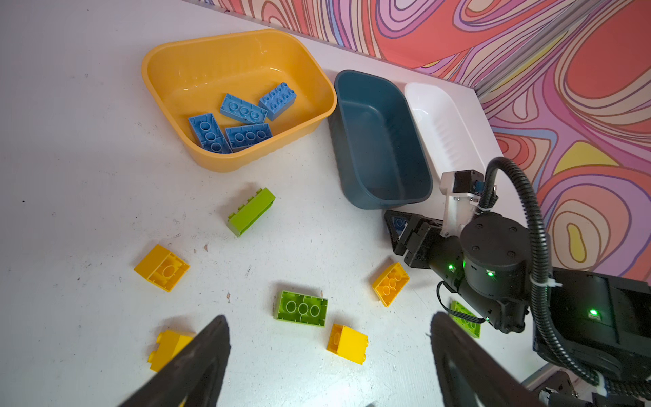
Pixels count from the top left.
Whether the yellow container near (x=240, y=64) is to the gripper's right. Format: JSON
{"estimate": false}
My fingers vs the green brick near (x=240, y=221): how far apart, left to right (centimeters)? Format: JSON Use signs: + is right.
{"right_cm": -10.5}
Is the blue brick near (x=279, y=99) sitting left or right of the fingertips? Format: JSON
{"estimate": "left"}
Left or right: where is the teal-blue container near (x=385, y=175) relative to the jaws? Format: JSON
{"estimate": "right"}
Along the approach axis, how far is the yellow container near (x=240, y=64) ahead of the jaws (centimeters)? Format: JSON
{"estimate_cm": 36.8}
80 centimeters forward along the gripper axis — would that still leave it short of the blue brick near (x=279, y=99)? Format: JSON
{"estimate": false}
